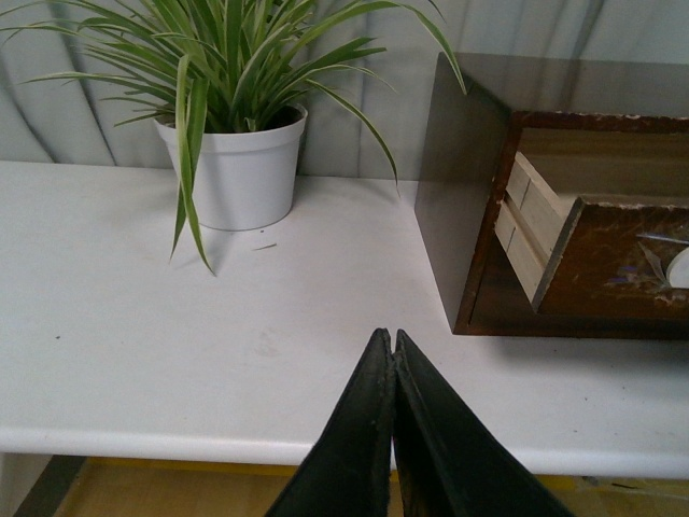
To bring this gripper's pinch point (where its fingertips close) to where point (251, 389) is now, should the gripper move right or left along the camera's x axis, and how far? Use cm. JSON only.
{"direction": "left", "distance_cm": 8.5}

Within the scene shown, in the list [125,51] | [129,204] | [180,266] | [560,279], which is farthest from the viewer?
[129,204]

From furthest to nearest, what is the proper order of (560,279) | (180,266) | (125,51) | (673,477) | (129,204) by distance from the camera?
1. (129,204)
2. (180,266)
3. (125,51)
4. (673,477)
5. (560,279)

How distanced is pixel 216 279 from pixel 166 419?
173 millimetres

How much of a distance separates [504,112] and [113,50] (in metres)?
0.40

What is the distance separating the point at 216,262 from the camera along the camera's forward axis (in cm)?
48.5

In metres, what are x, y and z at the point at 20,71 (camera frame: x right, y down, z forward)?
(-0.452, -0.270, 0.596)

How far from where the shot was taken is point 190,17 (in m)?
0.43

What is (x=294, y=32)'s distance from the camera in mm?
514

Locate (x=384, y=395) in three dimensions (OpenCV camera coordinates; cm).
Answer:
(0.7, 2.3, 7.6)

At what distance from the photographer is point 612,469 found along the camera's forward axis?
0.31m

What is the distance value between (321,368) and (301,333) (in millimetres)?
46

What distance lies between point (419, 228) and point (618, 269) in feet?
1.14

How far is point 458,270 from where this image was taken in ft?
1.27

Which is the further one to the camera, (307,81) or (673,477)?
(307,81)

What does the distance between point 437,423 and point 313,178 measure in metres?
0.65

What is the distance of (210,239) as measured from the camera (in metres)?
0.52

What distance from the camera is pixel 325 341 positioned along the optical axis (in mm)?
389

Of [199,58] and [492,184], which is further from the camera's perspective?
[199,58]

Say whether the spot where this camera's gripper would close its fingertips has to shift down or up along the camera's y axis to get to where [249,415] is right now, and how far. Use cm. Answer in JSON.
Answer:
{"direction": "down", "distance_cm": 9.5}

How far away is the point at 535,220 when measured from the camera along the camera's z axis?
0.27 metres

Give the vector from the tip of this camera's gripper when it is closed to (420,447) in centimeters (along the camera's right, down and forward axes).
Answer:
(0.2, 1.2, -3.0)

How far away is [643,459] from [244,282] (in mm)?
377

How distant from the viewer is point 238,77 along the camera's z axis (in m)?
0.46

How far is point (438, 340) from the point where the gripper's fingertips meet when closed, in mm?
308

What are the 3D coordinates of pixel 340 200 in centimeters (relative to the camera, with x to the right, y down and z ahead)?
(-0.6, -9.3, 63.1)

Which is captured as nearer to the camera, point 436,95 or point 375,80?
point 436,95
